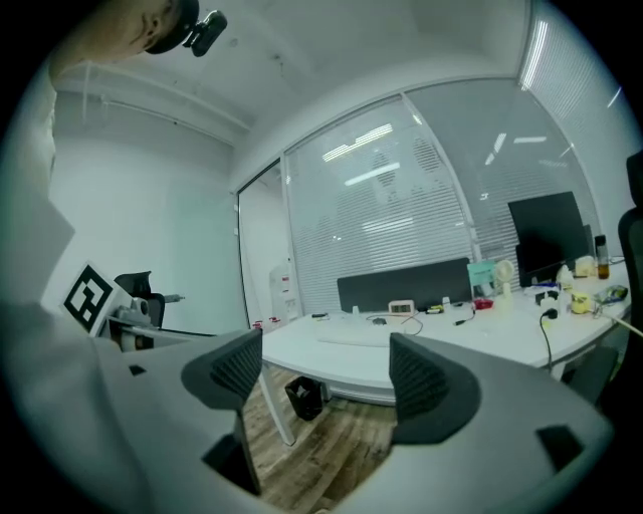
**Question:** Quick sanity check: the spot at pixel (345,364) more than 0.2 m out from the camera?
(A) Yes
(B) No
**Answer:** A

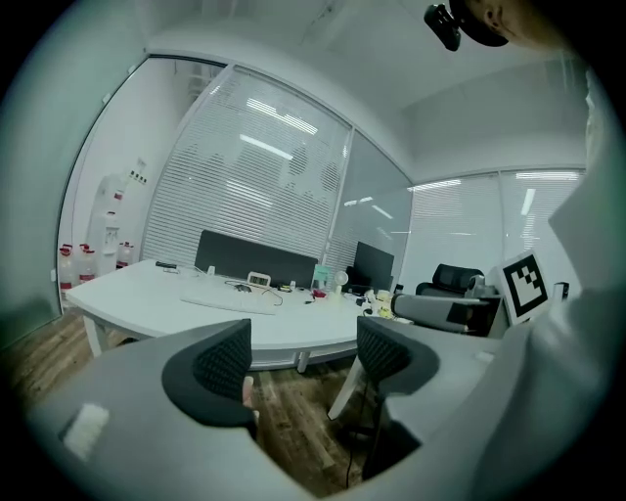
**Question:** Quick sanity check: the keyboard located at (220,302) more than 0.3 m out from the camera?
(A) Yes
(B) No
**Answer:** A

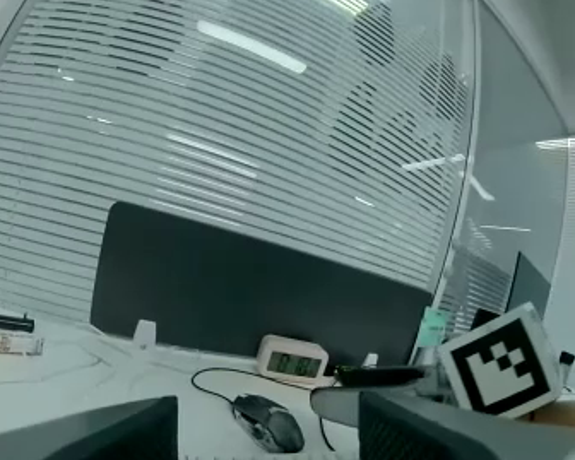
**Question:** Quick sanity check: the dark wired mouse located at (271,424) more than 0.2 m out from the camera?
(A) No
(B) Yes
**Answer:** B

